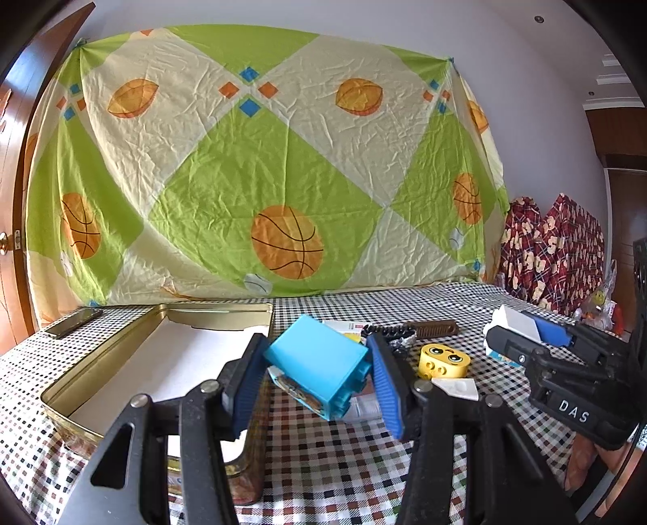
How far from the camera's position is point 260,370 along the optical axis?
0.330 ft

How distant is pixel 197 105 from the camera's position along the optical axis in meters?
0.40

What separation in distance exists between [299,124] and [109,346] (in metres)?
0.53

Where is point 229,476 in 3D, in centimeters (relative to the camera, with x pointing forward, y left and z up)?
(9.2, 4.6, -10.6)

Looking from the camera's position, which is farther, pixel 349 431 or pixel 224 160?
pixel 224 160

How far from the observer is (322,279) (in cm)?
54.9

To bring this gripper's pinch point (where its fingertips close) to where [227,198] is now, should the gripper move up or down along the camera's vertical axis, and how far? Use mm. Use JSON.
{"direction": "up", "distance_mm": 192}

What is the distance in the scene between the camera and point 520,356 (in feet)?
0.37

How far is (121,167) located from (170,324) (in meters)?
0.37

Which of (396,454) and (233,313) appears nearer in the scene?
(396,454)

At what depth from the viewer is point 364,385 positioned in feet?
0.34

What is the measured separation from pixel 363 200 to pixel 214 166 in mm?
333

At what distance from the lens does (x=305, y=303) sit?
1.729ft

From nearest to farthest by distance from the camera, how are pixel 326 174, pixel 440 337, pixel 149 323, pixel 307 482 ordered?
pixel 307 482 < pixel 149 323 < pixel 440 337 < pixel 326 174

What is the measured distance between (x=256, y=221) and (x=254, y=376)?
1.421ft

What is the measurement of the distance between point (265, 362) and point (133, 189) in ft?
1.71

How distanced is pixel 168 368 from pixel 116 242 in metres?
0.36

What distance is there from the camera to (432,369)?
23.2 centimetres

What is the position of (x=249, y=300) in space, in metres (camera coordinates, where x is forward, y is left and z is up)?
(0.542, 0.151, -0.054)

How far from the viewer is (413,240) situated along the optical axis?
23.21 inches

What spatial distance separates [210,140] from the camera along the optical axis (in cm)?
42.2

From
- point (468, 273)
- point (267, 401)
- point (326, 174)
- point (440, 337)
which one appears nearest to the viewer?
point (267, 401)

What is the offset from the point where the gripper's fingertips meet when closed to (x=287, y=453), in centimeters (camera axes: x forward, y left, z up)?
(2.2, 2.2, -10.1)

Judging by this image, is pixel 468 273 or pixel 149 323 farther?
pixel 468 273

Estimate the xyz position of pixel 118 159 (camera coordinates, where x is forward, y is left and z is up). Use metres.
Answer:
(0.365, 0.433, 0.255)

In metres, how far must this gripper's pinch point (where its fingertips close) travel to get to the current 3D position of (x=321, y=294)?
0.44

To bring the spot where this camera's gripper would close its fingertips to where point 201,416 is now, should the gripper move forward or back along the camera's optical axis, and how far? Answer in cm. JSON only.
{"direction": "back", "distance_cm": 7.1}
